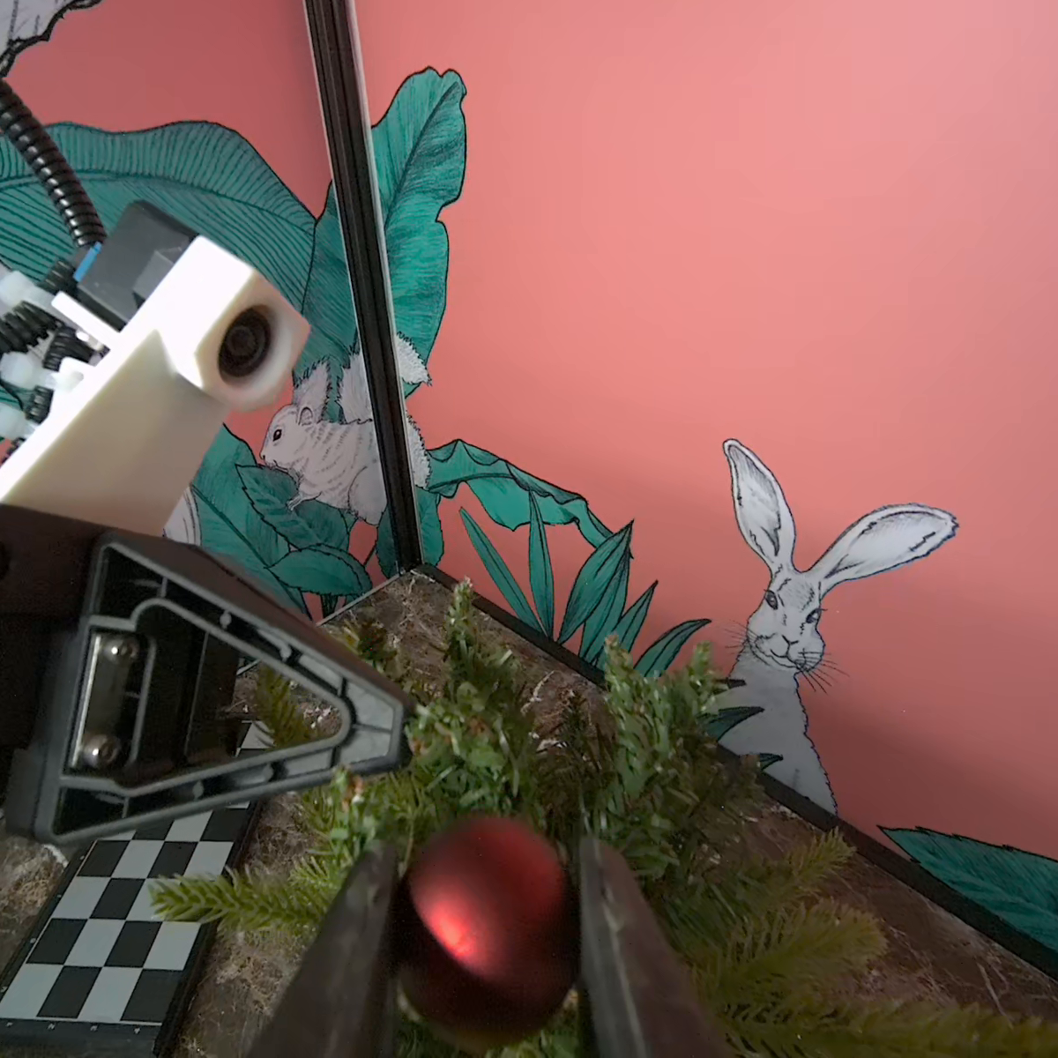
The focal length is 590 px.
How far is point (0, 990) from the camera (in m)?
0.427
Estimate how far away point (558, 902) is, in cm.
7.7
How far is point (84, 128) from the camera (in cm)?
48.1
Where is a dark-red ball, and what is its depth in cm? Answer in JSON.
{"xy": [488, 909], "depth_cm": 7.4}
